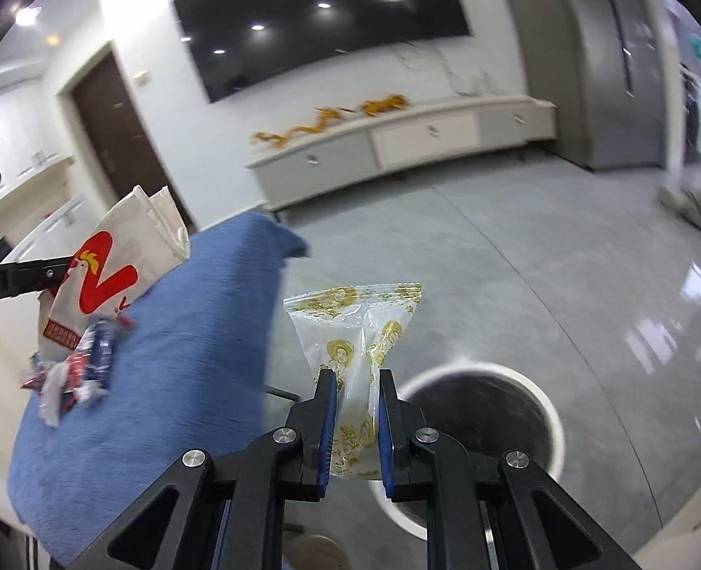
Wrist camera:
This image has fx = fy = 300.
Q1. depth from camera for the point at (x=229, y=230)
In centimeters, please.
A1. Depth: 47 cm.

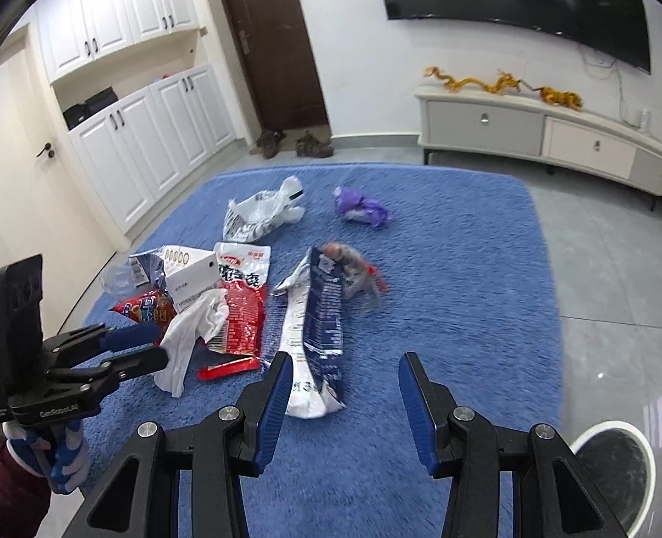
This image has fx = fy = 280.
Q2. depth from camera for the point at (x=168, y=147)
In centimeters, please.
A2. Depth: 177 cm.

